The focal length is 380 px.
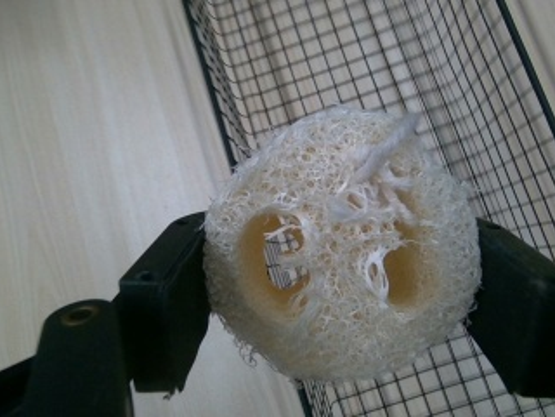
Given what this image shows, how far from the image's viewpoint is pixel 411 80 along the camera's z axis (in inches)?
9.93

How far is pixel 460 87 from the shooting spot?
9.65 inches

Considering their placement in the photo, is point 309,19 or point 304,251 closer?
point 304,251

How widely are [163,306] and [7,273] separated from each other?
0.277m

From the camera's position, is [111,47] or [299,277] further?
[111,47]

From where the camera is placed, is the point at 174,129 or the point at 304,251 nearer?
the point at 304,251

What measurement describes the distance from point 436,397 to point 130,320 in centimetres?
22.5

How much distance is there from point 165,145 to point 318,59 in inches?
4.88

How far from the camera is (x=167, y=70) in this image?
0.280 metres

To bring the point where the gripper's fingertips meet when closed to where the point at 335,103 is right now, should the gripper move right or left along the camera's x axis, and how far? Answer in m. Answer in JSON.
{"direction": "right", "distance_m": 0.026}

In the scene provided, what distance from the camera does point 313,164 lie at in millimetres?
69

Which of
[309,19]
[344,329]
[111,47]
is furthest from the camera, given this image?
[111,47]

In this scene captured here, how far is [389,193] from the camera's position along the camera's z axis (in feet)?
0.220

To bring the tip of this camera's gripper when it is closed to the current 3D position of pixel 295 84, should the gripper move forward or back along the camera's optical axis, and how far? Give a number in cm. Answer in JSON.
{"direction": "forward", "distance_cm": 15.2}

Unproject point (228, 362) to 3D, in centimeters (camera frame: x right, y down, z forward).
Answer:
(-3.2, 10.1, 25.0)

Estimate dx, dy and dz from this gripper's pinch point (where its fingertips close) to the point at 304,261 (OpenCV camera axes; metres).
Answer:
(-0.009, 0.003, -0.042)

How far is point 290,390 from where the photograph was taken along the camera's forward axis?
0.242m

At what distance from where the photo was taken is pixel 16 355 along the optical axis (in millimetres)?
271

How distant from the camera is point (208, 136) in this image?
0.885 ft

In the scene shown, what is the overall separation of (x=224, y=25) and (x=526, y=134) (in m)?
0.222

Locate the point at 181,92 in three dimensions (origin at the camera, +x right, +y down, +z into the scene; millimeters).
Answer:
(-70, -84, 277)

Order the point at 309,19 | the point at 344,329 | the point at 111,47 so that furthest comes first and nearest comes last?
the point at 111,47
the point at 309,19
the point at 344,329

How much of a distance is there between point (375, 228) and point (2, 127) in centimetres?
32.7

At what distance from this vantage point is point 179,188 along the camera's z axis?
268 mm

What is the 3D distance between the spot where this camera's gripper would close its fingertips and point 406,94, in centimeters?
17.9

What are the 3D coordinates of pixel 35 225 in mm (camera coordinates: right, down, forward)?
(-176, 12, 281)

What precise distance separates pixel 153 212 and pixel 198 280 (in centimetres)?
20.2
